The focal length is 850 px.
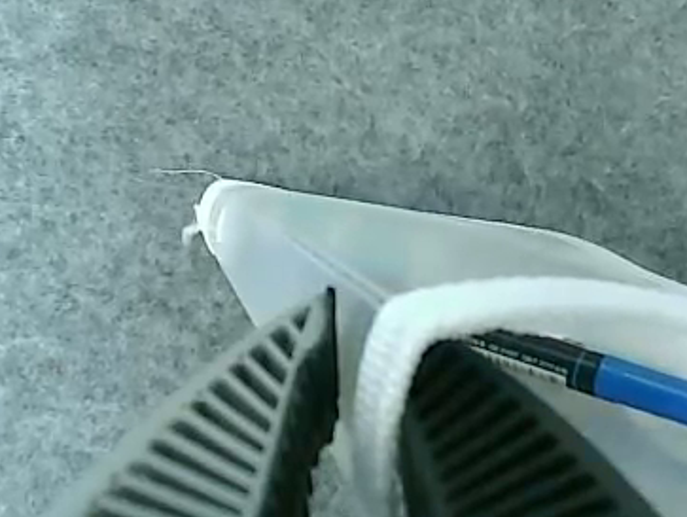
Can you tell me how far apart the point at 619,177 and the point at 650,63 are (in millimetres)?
49

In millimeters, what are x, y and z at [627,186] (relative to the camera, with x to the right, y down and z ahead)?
(107, -27, 313)

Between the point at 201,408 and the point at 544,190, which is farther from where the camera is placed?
the point at 544,190

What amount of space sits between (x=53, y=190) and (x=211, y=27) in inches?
3.00

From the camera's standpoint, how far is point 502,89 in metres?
0.312

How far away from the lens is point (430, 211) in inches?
11.94

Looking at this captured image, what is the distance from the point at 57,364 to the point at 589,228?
0.618 feet

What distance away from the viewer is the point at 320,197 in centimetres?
27.8

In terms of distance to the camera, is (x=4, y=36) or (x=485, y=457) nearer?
(x=485, y=457)

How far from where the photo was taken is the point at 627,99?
0.318 meters

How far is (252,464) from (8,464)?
0.209m

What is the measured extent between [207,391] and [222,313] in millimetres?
186

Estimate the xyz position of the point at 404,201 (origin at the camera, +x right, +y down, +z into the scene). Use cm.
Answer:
(2.2, -2.0, 30.3)

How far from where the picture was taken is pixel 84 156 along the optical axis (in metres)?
0.292

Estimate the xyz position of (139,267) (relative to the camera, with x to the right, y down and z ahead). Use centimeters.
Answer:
(-6.7, 0.3, 29.0)

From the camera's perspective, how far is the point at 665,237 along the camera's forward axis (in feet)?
1.026

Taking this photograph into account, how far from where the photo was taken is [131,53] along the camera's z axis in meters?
0.298

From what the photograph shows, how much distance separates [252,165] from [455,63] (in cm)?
8.4

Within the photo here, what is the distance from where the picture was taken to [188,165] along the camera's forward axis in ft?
0.969

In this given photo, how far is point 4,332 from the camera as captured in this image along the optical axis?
0.284 m

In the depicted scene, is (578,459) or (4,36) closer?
(578,459)
